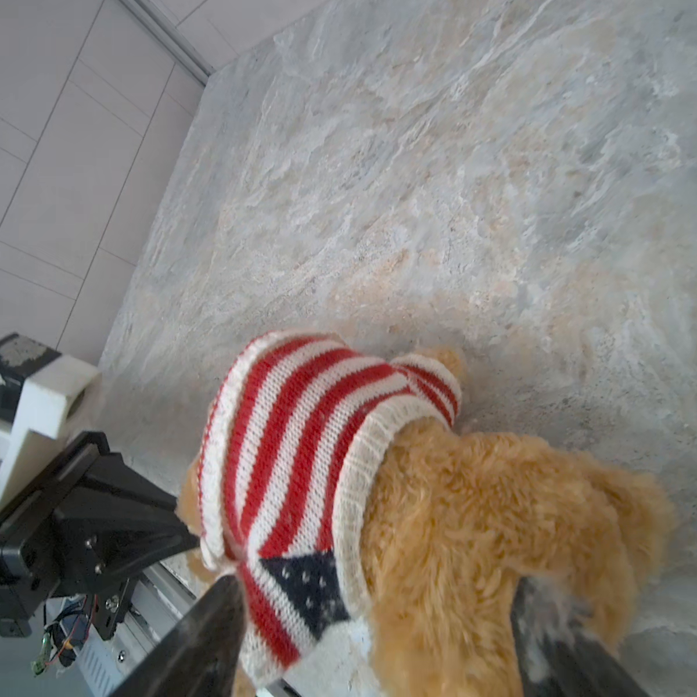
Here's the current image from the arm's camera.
[request] The red-and-white striped knitted sweater @ (315,405) is the target. How far do I shift sideways and vertically to align?
A: right by 2.0 cm; up by 0.7 cm
B: left by 2.0 cm; up by 0.7 cm
[reply] B
[request] gap between jaw tips and the teddy bear @ (384,518)?
A: 5.1 cm
B: 9.3 cm
C: 16.9 cm
[reply] A
[request] How far forward of the tool tip is the red-and-white striped knitted sweater @ (315,405), along the tool axis?
A: 11.6 cm
B: 7.4 cm
[reply] B
